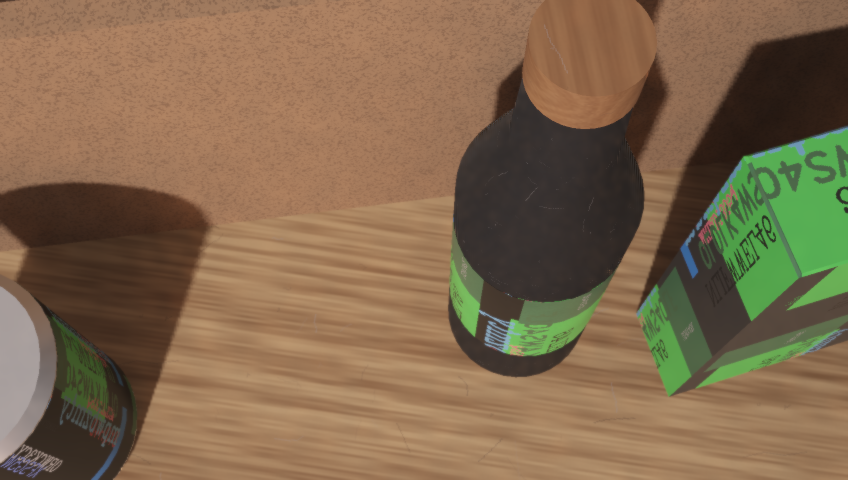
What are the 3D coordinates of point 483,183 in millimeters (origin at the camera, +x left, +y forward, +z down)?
(-18, 312, -17)

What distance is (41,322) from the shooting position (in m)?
0.350

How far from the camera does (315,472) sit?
1.440 ft

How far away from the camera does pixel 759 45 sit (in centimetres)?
38.2

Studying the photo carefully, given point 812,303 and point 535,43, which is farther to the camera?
point 812,303

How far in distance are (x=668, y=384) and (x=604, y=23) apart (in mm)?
235

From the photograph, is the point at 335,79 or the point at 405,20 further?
the point at 335,79

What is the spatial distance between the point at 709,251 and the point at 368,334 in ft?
0.543

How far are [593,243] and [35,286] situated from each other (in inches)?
10.75

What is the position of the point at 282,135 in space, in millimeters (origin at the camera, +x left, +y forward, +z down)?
(54, 400, -40)

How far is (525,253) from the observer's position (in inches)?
12.37

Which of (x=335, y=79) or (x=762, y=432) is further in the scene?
(x=762, y=432)

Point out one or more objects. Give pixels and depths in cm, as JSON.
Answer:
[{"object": "bottle", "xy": [551, 189], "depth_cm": 29.1}]

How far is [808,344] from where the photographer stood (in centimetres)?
42.8

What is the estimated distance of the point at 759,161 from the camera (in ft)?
0.988

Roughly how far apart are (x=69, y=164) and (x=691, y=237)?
232 mm

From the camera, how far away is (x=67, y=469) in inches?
15.14

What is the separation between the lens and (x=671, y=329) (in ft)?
1.368
